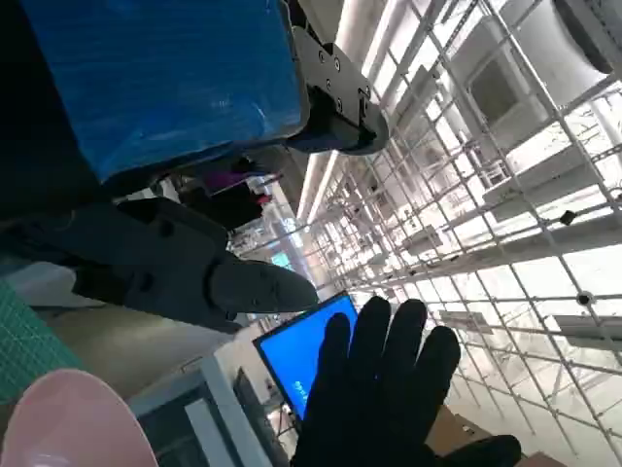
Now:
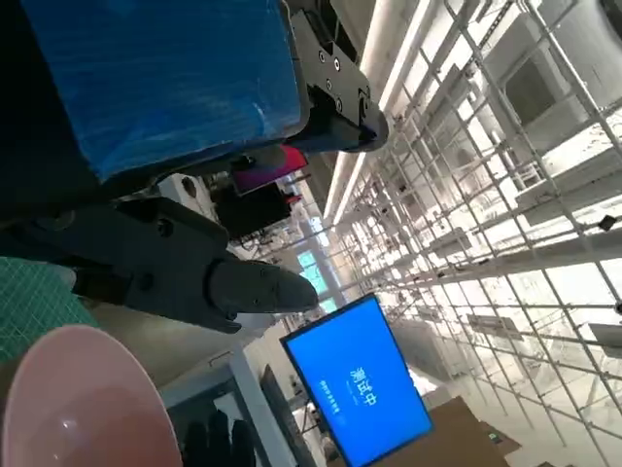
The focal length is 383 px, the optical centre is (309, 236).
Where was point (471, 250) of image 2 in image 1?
[442, 247]
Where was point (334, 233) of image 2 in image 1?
[308, 234]
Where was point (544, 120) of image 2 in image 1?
[508, 119]
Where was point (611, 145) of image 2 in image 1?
[570, 143]
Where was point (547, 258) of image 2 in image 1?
[514, 253]
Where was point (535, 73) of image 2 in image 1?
[498, 73]
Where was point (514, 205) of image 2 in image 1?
[482, 203]
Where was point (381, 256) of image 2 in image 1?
[355, 255]
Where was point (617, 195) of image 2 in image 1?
[576, 191]
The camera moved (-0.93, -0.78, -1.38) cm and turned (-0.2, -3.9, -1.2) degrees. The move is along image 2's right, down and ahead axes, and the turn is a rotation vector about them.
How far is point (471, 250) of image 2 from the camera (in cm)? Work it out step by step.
Same point in image 1: (442, 247)
Lens distortion: small
Without the rotation = (442, 247) rotated by (0.2, 3.9, 1.2) degrees = (472, 249)
Parallax in x = 472 - 471 = 1 px, too small to triangulate
Depth by eye ≈ 430.5 cm
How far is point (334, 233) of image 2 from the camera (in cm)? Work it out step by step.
Same point in image 1: (308, 234)
Lens distortion: small
Without the rotation = (308, 234) rotated by (0.2, 3.9, 1.2) degrees = (334, 233)
Parallax in x = 334 - 334 = 0 px, too small to triangulate
Depth by eye ≈ 548.1 cm
